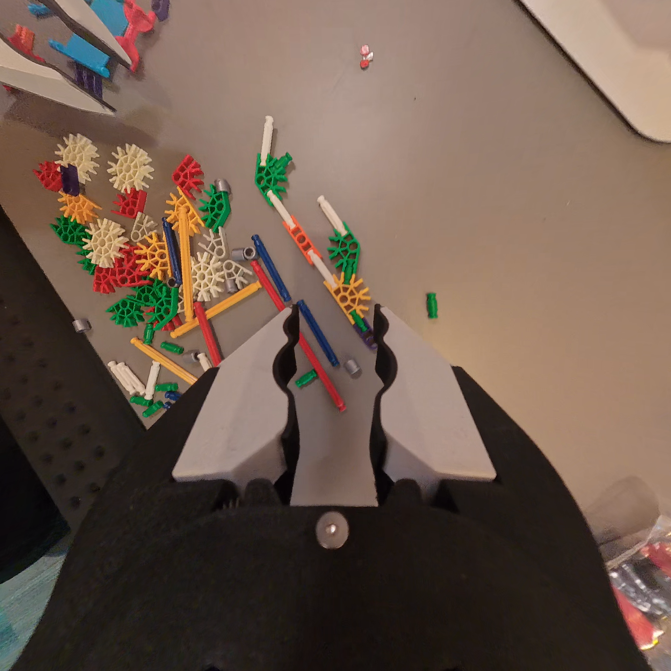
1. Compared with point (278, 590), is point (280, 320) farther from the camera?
yes
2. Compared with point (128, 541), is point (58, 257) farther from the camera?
yes
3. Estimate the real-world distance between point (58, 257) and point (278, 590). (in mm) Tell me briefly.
328 millimeters or so.
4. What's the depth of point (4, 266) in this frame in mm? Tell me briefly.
Close to 235 millimeters.
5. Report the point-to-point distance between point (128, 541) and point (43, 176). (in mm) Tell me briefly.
Somewhere around 331 millimeters.
